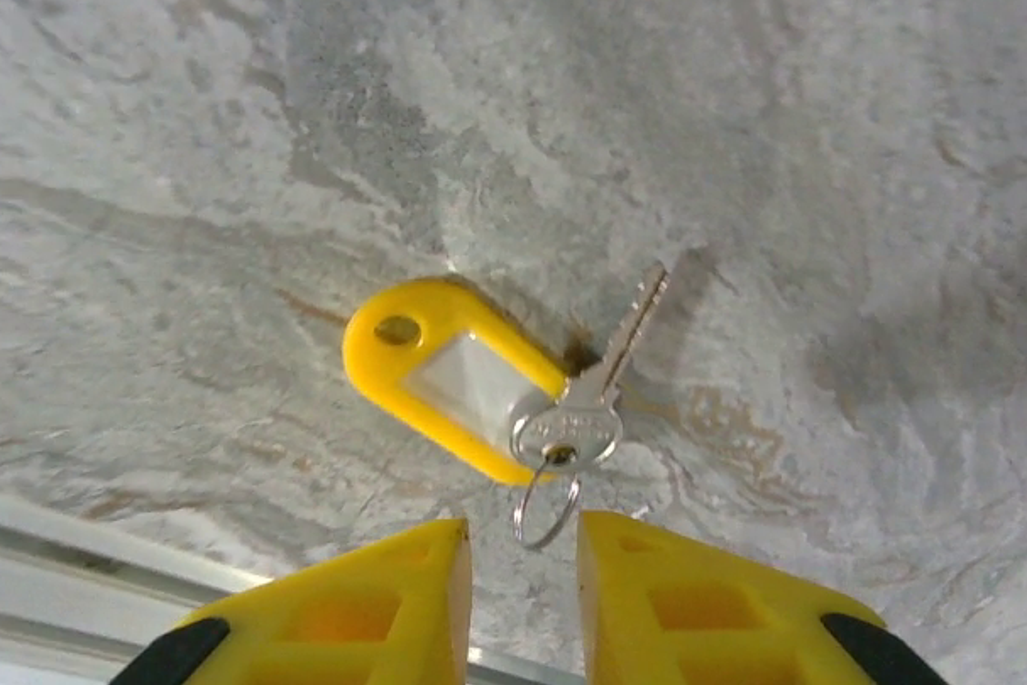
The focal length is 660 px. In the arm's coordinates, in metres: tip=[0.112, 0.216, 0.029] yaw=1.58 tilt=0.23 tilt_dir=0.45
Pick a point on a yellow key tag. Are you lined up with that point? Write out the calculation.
Yellow key tag: pixel (440, 372)
Going straight down, the gripper lands at: (512, 446)
Error right in the picture: about -0.010 m
Error up in the picture: about 0.018 m
Picture right, in the arm's axes = (cos(yaw), sin(yaw)) = (cos(1.58), sin(1.58)) = (-0.009, 1.000)
Picture up, in the arm's axes = (-sin(yaw), cos(yaw)) = (-1.000, -0.009)
Move = error right * picture right + error up * picture up = -0.010 * (-0.009, 1.000) + 0.018 * (-1.000, -0.009) = (-0.018, -0.010) m
Target = tip + move = (0.112, 0.216) + (-0.018, -0.010) = (0.094, 0.206) m
Distance to move = sqrt((-0.018)^2 + (-0.010)^2) = 0.021 m
Lined up (within 0.02 m)? 0.021 >= 0.02, so no
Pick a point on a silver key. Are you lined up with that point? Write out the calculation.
Silver key: pixel (609, 366)
Going straight down, the gripper lands at: (512, 446)
Error right in the picture: about 0.015 m
Error up in the picture: about 0.015 m
Picture right, in the arm's axes = (cos(yaw), sin(yaw)) = (cos(1.58), sin(1.58)) = (-0.009, 1.000)
Picture up, in the arm's axes = (-sin(yaw), cos(yaw)) = (-1.000, -0.009)
Move = error right * picture right + error up * picture up = 0.015 * (-0.009, 1.000) + 0.015 * (-1.000, -0.009) = (-0.015, 0.015) m
Target = tip + move = (0.112, 0.216) + (-0.015, 0.015) = (0.097, 0.231) m
Distance to move = sqrt((-0.015)^2 + 0.015^2) = 0.021 m
Lined up (within 0.02 m)? 0.021 >= 0.02, so no
